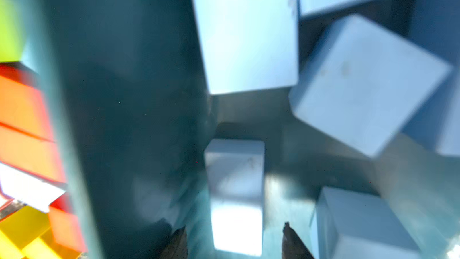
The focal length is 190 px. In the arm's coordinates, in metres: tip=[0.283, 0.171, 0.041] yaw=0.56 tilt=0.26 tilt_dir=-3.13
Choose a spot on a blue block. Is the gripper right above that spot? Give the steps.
Blue block: at (237, 195)
Spot straight below the gripper: (235, 224)
Error right in the picture ≈ 0.000 m
Error up in the picture ≈ 0.019 m
Picture right, in the arm's axes = (cos(yaw), sin(yaw)) = (cos(0.56), sin(0.56)) = (0.847, 0.531)
Picture up, in the arm's axes = (-sin(yaw), cos(yaw)) = (-0.531, 0.847)
Move = error right × picture right + error up × picture up = 0.000 × (0.847, 0.531) + 0.019 × (-0.531, 0.847) = (-0.010, 0.016) m
New position = tip + move = (0.283, 0.171) + (-0.010, 0.016) = (0.273, 0.187) m
Distance to move = √((-0.010)² + 0.016²) = 0.019 m
Lined up (within 0.02 m)? 0.019 < 0.02, so yes
